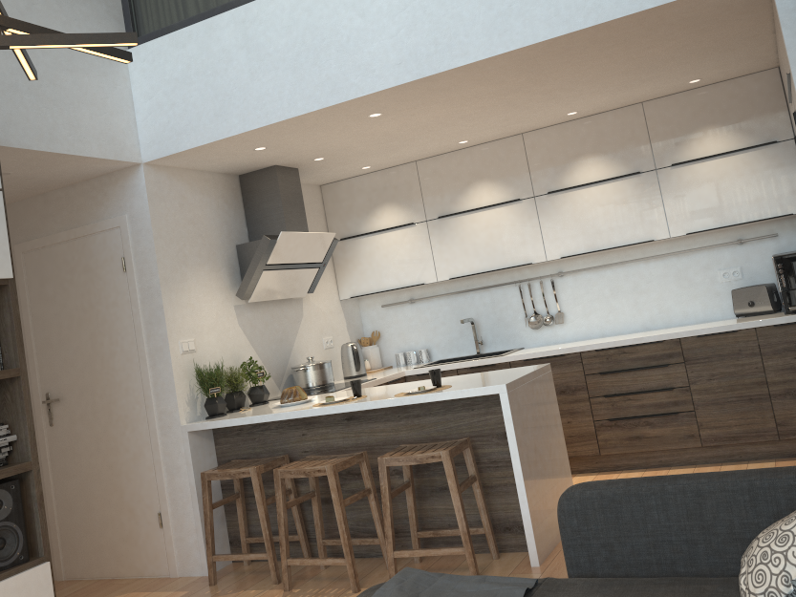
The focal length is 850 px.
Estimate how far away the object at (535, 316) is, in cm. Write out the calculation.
Edges: (540, 279), (550, 325)
Actual size ≈ 35.4 cm
Size in the image = √((550 - 540)² + (325 - 279)²) = 47 px
Depth = focal length × actual size / size in the image = 850 × 35.4 / 47 = 640.2 cm
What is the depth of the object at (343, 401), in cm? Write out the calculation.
Edges: (315, 402), (368, 400)
Actual size ≈ 29.1 cm
Size in the image = √((368 - 315)² + (402 - 400)²) = 53 px
Depth = focal length × actual size / size in the image = 850 × 29.1 / 53 = 466.7 cm
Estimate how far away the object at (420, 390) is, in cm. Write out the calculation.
Edges: (405, 393), (439, 388)
Actual size ≈ 17.4 cm
Size in the image = √((439 - 405)² + (393 - 388)²) = 34 px
Depth = focal length × actual size / size in the image = 850 × 17.4 / 34 = 435.0 cm
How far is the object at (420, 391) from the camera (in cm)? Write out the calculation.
Edges: (395, 394), (451, 386)
Actual size ≈ 29.7 cm
Size in the image = √((451 - 395)² + (394 - 386)²) = 57 px
Depth = focal length × actual size / size in the image = 850 × 29.7 / 57 = 442.9 cm
